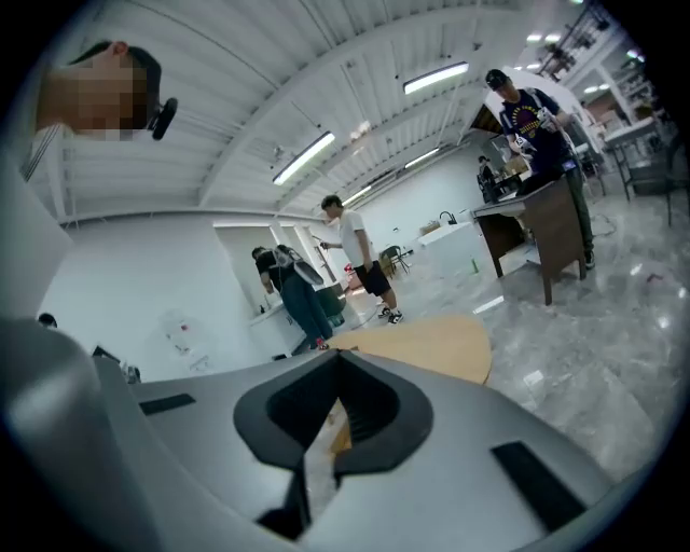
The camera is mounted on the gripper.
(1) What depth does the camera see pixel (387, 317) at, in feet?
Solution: 6.8 ft.
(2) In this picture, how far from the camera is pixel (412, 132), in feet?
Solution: 10.4 ft.
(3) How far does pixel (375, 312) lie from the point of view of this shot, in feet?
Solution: 8.1 ft.
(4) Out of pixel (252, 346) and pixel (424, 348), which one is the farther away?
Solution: Pixel (252, 346).
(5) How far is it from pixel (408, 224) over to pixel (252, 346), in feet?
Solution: 16.8 ft.
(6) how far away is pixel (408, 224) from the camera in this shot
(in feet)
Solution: 16.1 ft.
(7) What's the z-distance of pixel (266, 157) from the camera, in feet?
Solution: 7.0 ft.
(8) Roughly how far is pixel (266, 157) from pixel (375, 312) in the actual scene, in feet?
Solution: 9.9 ft.
